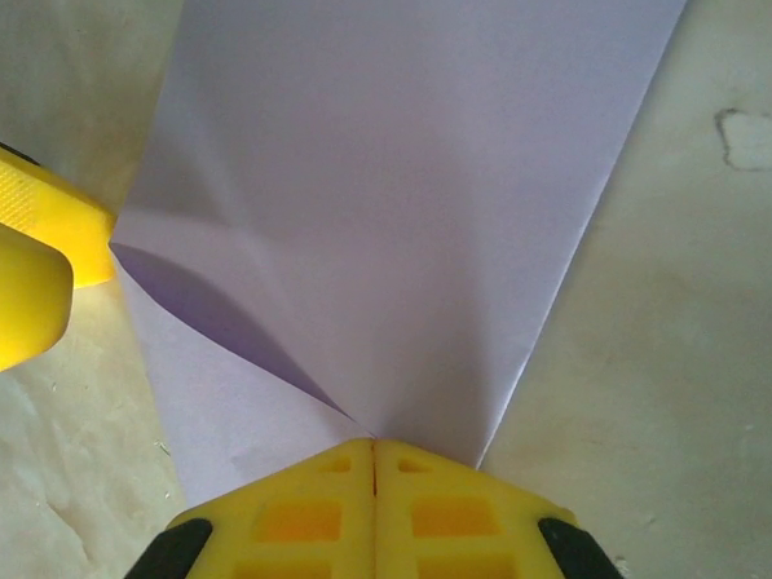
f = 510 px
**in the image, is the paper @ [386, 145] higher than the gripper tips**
Yes

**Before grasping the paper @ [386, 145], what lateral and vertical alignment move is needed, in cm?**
Right 0.2 centimetres, up 5.4 centimetres

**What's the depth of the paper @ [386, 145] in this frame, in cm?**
9.1 centimetres

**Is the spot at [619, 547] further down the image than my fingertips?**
Yes

